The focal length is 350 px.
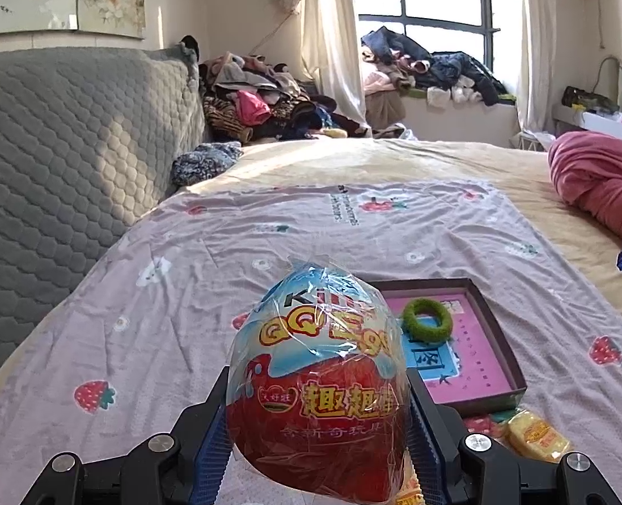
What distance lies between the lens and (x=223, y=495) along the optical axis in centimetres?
26.6

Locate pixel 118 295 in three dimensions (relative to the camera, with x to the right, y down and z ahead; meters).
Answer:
(-0.348, 0.070, 0.563)

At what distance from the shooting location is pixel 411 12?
2743mm

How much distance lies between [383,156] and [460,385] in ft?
3.612

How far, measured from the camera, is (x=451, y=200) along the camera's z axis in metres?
0.853

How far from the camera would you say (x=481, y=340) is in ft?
1.394

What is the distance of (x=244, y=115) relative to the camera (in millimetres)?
1691

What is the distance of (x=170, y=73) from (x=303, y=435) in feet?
5.373

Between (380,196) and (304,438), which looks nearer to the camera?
(304,438)

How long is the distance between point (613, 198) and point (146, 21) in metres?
2.098

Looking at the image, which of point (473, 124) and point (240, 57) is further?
point (473, 124)

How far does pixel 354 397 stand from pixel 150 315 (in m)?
0.523

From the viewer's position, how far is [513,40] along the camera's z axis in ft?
7.389

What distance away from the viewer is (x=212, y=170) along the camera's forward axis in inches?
49.40

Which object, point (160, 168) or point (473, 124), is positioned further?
point (473, 124)

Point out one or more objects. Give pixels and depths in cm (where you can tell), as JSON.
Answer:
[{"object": "bed", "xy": [273, 247], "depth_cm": 67.2}, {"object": "headboard", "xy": [17, 151]}, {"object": "strawberry-print sheet", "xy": [170, 304], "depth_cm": 54.4}, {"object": "fuzzy green ring", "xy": [424, 322]}, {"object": "shallow dark tray", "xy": [494, 344], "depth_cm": 40.8}]

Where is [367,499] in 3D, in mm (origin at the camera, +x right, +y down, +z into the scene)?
(15, 69, 79)

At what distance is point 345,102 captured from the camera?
2.326m
